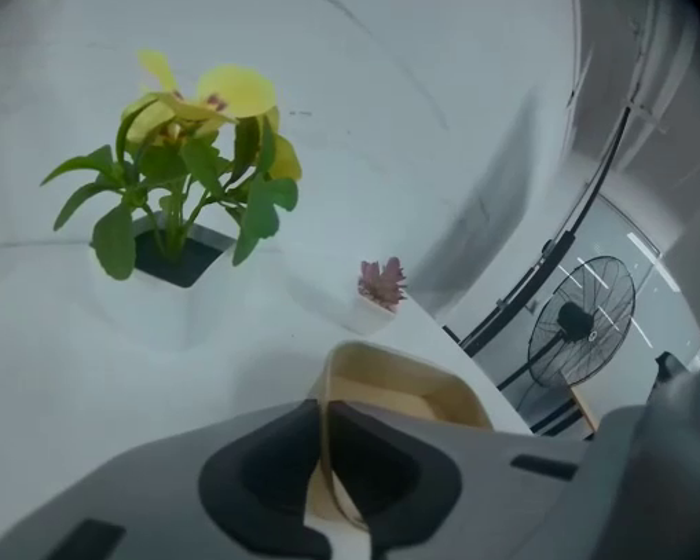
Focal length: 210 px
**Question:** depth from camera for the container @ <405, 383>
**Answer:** Maybe 17 cm.

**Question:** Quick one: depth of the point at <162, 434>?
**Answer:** It's about 7 cm away.

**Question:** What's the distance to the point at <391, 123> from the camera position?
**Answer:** Depth: 26 cm.

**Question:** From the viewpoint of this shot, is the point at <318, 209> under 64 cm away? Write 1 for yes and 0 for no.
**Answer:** 1

